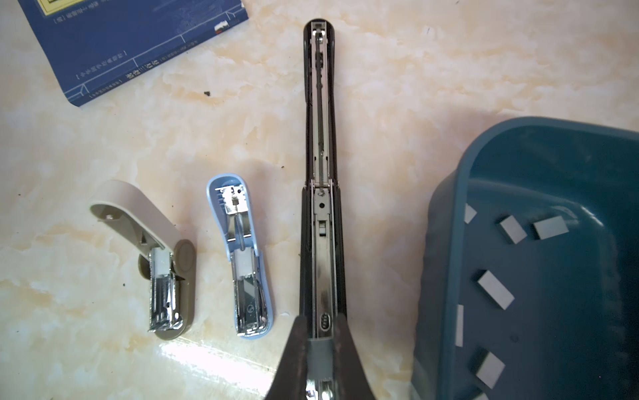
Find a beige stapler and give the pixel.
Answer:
(155, 259)

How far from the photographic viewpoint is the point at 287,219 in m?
0.187

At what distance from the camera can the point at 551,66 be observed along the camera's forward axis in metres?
0.215

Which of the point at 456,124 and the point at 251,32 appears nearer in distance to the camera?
the point at 456,124

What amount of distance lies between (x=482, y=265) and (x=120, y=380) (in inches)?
11.08

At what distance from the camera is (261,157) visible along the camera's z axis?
0.199 m

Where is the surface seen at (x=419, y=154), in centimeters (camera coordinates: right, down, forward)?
(9.0, -3.8, 19.7)

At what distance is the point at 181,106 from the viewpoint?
8.35 inches

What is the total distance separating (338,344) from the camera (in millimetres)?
75

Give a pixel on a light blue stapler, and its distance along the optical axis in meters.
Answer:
[242,256], 0.166 meters

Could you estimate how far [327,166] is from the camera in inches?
6.61

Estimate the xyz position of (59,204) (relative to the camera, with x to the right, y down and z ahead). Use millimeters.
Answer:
(-224, 3, 194)

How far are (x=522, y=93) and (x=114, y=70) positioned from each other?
0.383 m

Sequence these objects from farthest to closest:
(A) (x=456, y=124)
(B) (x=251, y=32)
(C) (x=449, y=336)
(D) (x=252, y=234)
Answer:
(B) (x=251, y=32), (A) (x=456, y=124), (D) (x=252, y=234), (C) (x=449, y=336)

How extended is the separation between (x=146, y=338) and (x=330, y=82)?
0.773ft

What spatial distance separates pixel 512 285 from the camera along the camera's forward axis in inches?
6.61

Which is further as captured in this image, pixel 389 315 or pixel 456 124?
pixel 456 124

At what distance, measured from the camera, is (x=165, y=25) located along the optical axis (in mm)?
220

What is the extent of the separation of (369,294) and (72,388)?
0.746 feet

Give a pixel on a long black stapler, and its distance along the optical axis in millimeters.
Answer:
(321, 138), 173 millimeters

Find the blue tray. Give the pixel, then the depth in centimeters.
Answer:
[449,242], 11.7 centimeters
